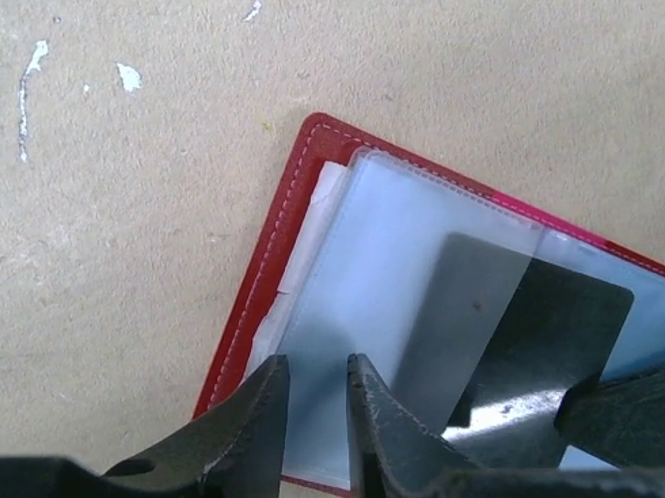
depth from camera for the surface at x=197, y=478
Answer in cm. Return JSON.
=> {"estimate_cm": 6.5}
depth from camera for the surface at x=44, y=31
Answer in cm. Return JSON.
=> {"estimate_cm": 13.5}
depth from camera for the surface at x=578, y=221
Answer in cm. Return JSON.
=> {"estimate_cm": 16.5}
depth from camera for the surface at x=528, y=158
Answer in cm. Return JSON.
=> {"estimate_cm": 16.0}
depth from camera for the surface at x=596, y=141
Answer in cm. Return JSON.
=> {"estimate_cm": 16.3}
